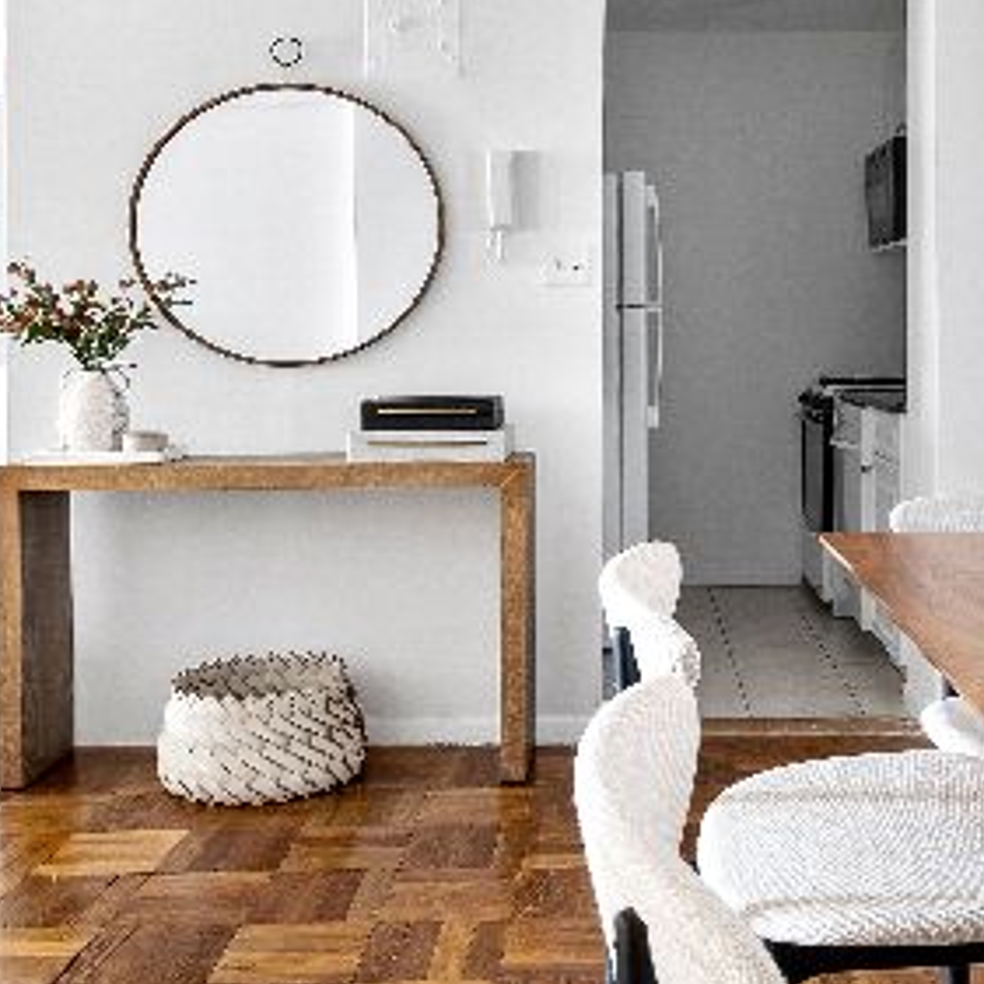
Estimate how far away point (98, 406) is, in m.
4.418
